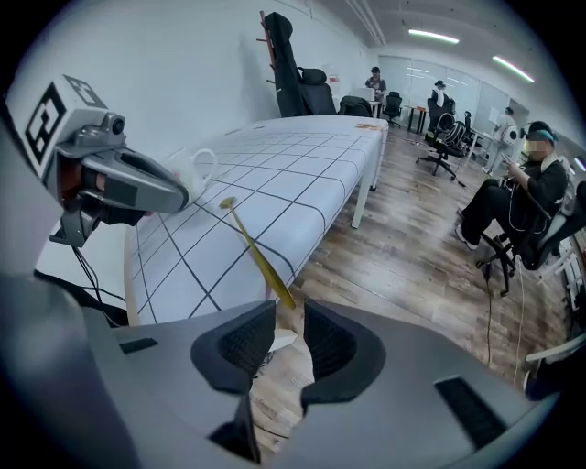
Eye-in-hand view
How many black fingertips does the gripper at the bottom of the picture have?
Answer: It has two black fingertips.
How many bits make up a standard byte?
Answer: Eight bits
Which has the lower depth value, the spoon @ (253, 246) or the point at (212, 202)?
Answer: The spoon @ (253, 246)
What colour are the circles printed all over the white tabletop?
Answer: The tabletop has no circles printed all over it; it has dark lines forming a grid.
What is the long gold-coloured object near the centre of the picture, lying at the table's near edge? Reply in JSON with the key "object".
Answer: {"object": "spoon"}
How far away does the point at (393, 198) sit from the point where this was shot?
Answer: 119.5 centimetres
